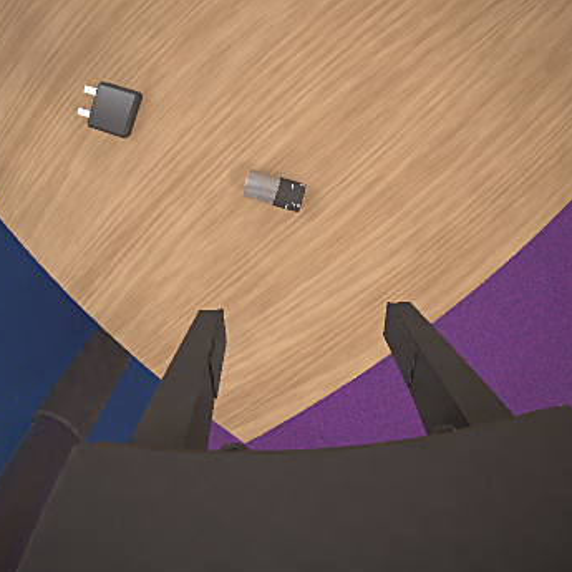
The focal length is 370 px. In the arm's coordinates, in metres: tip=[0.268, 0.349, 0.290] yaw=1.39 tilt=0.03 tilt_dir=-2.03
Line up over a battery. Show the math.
Battery: pixel (274, 189)
Going straight down, the gripper lands at: (291, 197)
Offset right in the picture ≈ -0.014 m
Offset up in the picture ≈ 0.007 m
Picture right, in the arm's axes = (cos(yaw), sin(yaw)) = (cos(1.39), sin(1.39)) = (0.180, 0.984)
Picture up, in the arm's axes = (-sin(yaw), cos(yaw)) = (-0.984, 0.180)
Move = offset right × picture right + offset up × picture up = -0.014 × (0.180, 0.984) + 0.007 × (-0.984, 0.180) = (-0.009, -0.013) m
Target = tip + move = (0.268, 0.349) + (-0.009, -0.013) = (0.259, 0.336) m
Distance to move = √((-0.009)² + (-0.013)²) = 0.016 m
Lined up before moving (within 0.02 m)? 0.016 < 0.02, so yes
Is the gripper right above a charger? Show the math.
Charger: pixel (113, 108)
Going straight down, the gripper lands at: (291, 197)
Offset right in the picture ≈ -0.155 m
Offset up in the picture ≈ 0.088 m
Picture right, in the arm's axes = (cos(yaw), sin(yaw)) = (cos(1.39), sin(1.39)) = (0.180, 0.984)
Picture up, in the arm's axes = (-sin(yaw), cos(yaw)) = (-0.984, 0.180)
Move = offset right × picture right + offset up × picture up = -0.155 × (0.180, 0.984) + 0.088 × (-0.984, 0.180) = (-0.114, -0.137) m
Target = tip + move = (0.268, 0.349) + (-0.114, -0.137) = (0.154, 0.212) m
Distance to move = √((-0.114)² + (-0.137)²) = 0.178 m
Lined up (within 0.02 m)? 0.178 ≥ 0.02, so no
